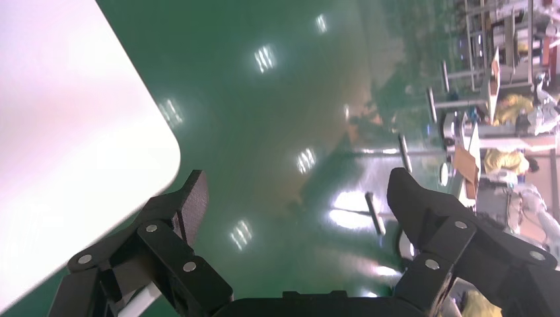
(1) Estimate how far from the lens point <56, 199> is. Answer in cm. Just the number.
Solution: 30.3
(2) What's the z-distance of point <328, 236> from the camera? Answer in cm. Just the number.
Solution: 77.4
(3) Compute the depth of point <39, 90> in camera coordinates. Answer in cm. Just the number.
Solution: 29.5
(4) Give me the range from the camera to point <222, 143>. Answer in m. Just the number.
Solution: 0.495
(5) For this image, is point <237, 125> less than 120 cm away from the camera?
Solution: yes
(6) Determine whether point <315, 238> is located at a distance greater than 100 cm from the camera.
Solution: no
